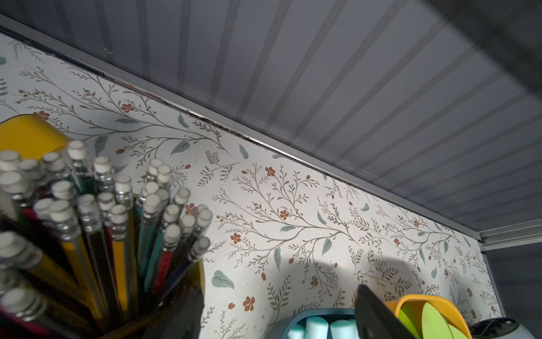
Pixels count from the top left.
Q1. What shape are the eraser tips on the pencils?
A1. They are short cylinders with flat, round ends.

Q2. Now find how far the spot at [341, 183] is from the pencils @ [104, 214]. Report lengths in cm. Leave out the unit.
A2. 40.4

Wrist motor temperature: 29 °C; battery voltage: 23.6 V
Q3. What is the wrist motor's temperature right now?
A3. 29 °C

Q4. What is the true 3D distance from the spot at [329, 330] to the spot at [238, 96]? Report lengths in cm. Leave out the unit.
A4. 35.4

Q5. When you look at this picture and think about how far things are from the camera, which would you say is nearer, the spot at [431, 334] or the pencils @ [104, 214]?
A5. pencils @ [104, 214]

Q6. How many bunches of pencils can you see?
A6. Just one.

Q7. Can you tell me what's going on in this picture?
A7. A robot's wrist or hand-held camera looks over a floral-patterned surface with a bunch of eraser-topped pencils on the left, colorful containers along the bottom, and a grey striped surface behind.

